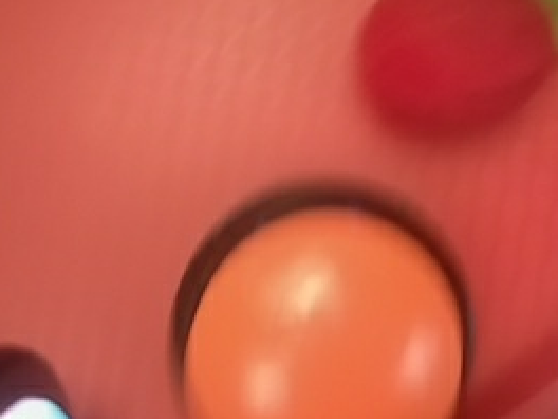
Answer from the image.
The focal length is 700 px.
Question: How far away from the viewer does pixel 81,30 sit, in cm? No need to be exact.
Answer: about 24 cm

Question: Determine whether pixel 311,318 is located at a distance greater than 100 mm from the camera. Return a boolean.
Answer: true

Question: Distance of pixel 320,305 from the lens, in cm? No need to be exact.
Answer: about 19 cm

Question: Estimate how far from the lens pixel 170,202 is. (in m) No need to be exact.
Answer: about 0.24 m

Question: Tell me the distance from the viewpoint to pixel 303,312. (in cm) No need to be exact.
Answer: about 19 cm

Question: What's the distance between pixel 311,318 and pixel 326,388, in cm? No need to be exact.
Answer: about 2 cm

